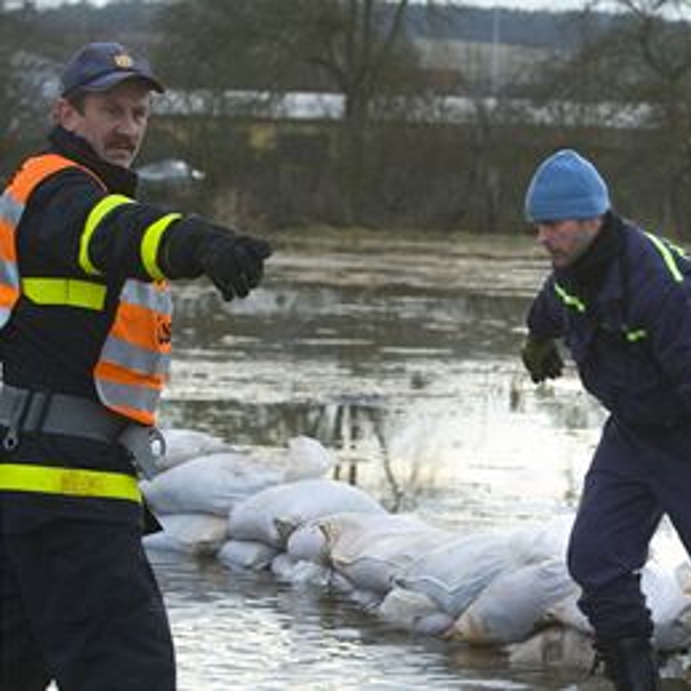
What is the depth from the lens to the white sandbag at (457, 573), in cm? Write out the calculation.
Opposite edges: (431, 600), (510, 532)
Real size across the line of sight ≈ 32.0 cm
Size in pixels = sqrt((510 - 431)^2 + (600 - 532)^2) = 104 px
Focal length ≈ 4110 px
Distance = focal length * real size / size in pixels = 4110 * 32.0 / 104 = 1264.6 cm
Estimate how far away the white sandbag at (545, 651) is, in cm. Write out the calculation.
Opposite edges: (506, 649), (594, 653)
Real size across the line of sight ≈ 25.6 cm
Size in pixels = sqrt((594 - 506)^2 + (653 - 649)^2) = 88 px
Distance = focal length * real size / size in pixels = 4110 * 25.6 / 88 = 1195.6 cm
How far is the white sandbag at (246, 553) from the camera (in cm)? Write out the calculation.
Opposite edges: (217, 552), (274, 558)
Real size across the line of sight ≈ 20.4 cm
Size in pixels = sqrt((274 - 217)^2 + (558 - 552)^2) = 57 px
Distance = focal length * real size / size in pixels = 4110 * 20.4 / 57 = 1470.9 cm
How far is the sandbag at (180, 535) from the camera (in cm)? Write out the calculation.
Opposite edges: (145, 537), (222, 543)
Real size across the line of sight ≈ 28.1 cm
Size in pixels = sqrt((222 - 145)^2 + (543 - 537)^2) = 77 px
Distance = focal length * real size / size in pixels = 4110 * 28.1 / 77 = 1499.9 cm
